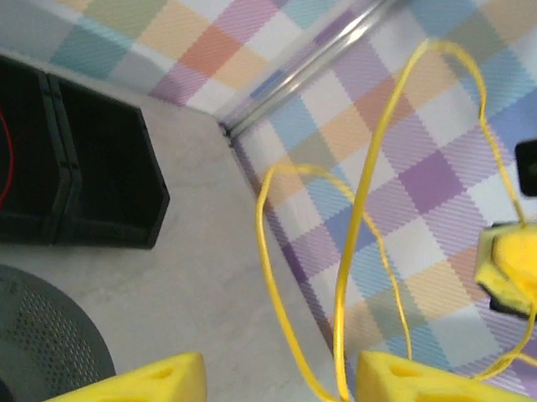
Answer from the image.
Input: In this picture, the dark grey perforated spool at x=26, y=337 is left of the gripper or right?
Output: left
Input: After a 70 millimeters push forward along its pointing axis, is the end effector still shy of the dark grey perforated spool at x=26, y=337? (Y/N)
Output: Y
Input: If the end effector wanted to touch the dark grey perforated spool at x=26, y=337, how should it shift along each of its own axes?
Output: 176 millimeters to the left; 123 millimeters down; 146 millimeters forward
